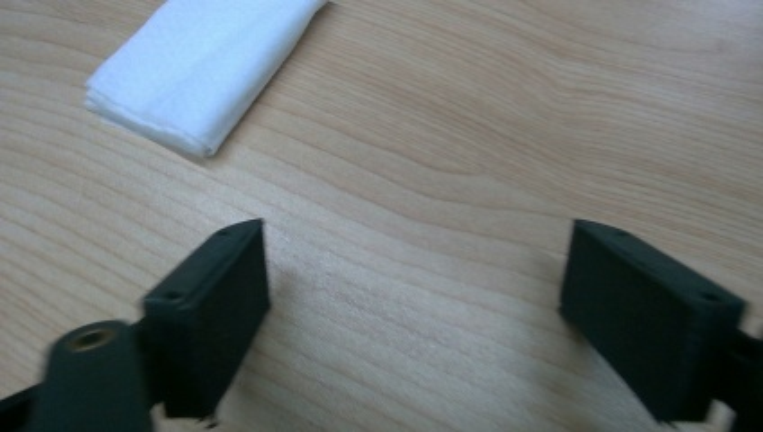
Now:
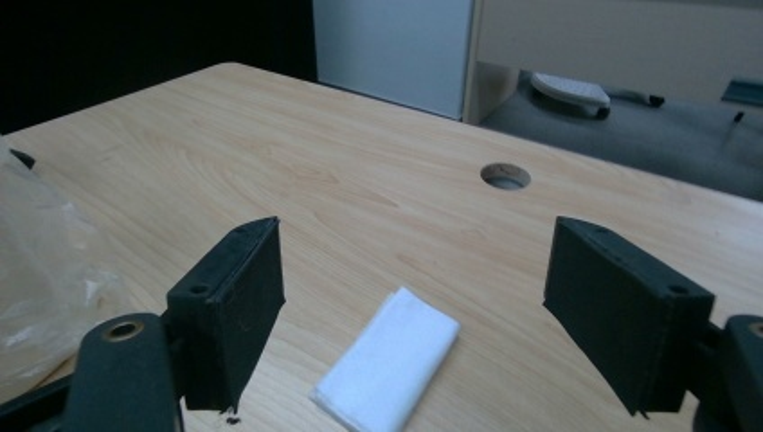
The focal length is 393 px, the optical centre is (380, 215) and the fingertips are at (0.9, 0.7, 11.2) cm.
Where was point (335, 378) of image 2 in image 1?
[116, 67]
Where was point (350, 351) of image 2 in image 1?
[135, 35]
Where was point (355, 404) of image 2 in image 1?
[150, 97]
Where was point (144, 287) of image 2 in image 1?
out of view
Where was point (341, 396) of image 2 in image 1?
[128, 91]
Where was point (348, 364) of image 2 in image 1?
[139, 48]
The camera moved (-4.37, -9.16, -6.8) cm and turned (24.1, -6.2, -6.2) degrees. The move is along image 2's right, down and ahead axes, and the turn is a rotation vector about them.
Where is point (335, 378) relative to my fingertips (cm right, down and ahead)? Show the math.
Same point in image 1: (116, 67)
Lens distortion: small
Without the rotation = (116, 67) rotated by (-24.1, 6.2, 6.2) degrees = (197, 220)
Disparity in y = 220 − 378 = -158 px
Pixels from centre = 220 − 215 = 5 px
Depth = (focal length × move down − pixels from centre × move ahead) / disparity = (393 × (-9.16) − 5 × (-6.8)) / (-158) = (-3599.88 − (-34)) / (-158) = -3565.88 / (-158) = 22.6 cm
Right of the camera = (x − centre x) × depth / focal length = (335 − 380) × 22.6 / 393 = -2.6 cm
Down from the camera = (y − centre y) × depth / focal length = (378 − 215) × 22.6 / 393 = 9.4 cm
Offset = (right, down, depth) − fingertips = (-2.6, 9.4, 22.6) − (0.9, 0.7, 11.2) = (-3.5, 8.7, 11.4) cm
Would closing now pinch that exact spot? no
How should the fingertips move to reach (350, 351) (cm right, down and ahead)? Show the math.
Same point in image 1: (135, 35)
Lens distortion: small
Without the rotation = (135, 35) rotated by (-24.1, 6.2, 6.2) degrees = (220, 197)
Disparity in y = 197 − 351 = -154 px
Pixels from centre = 197 − 215 = -18 px
Depth = (focal length × move down − pixels from centre × move ahead) / disparity = (393 × (-9.16) − (-18) × (-6.8)) / (-154) = (-3599.88 − 122.4) / (-154) = -3722.28 / (-154) = 24.2 cm
Right of the camera = (x − centre x) × depth / focal length = (350 − 380) × 24.2 / 393 = -1.8 cm
Down from the camera = (y − centre y) × depth / focal length = (351 − 215) × 24.2 / 393 = 8.4 cm
Offset = (right, down, depth) − fingertips = (-1.8, 8.4, 24.2) − (0.9, 0.7, 11.2) = (-2.7, 7.7, 13.0) cm
Would closing now pinch that exact spot? no
